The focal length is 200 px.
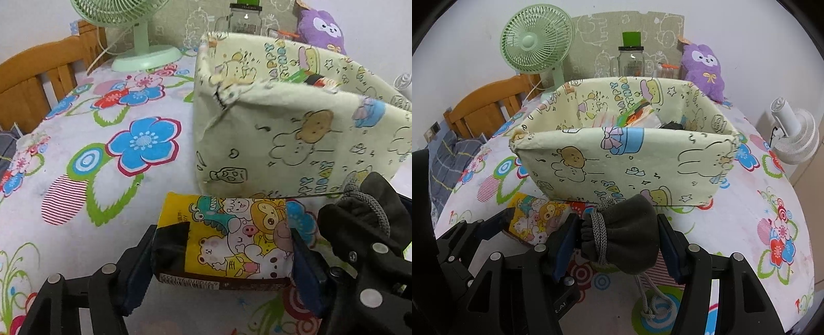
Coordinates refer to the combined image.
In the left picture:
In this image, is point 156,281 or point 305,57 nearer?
point 156,281

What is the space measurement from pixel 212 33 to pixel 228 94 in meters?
0.15

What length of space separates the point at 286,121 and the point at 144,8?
1.183 ft

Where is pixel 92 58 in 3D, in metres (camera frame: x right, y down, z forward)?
(-0.338, -0.318, 0.469)

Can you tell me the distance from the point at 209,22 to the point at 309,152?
53.1 centimetres

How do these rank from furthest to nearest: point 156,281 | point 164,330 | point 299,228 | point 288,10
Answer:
point 288,10 → point 299,228 → point 156,281 → point 164,330

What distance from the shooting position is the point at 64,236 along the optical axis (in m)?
0.13

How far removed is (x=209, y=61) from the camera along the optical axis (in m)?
0.12

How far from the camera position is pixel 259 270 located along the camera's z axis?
86 mm

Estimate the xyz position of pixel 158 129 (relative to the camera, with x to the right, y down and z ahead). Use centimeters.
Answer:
(-5.4, -4.3, 22.8)

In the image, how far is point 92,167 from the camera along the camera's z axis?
0.617 ft

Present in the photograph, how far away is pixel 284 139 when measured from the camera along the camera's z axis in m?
0.11

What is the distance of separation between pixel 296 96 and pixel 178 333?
146 mm

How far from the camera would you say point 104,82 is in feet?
1.16

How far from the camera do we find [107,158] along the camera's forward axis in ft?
0.64

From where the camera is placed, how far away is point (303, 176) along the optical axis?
132mm

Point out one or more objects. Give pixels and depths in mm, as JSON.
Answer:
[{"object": "yellow tissue pack", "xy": [236, 242], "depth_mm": 96}, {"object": "flowery tablecloth", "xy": [87, 149], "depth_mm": 208}]

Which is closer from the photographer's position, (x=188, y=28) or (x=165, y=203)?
(x=165, y=203)
